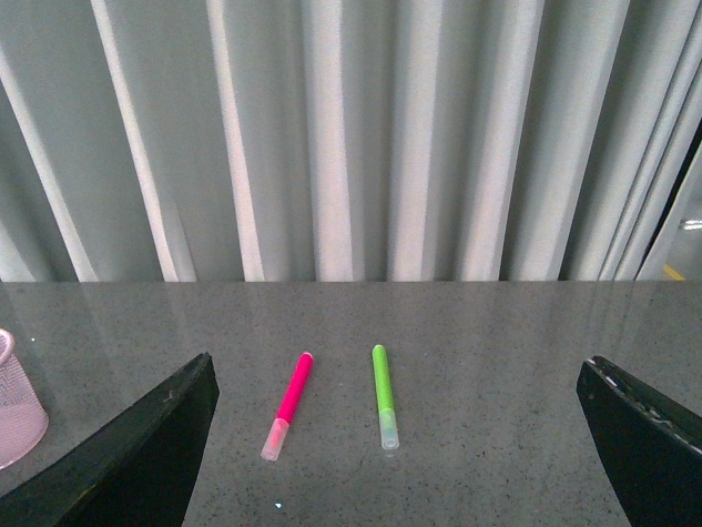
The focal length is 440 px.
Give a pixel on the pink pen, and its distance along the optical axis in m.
(288, 404), 0.43 m
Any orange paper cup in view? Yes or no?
No.
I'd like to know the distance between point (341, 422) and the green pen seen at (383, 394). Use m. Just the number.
0.05
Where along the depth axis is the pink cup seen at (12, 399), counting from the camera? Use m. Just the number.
0.38
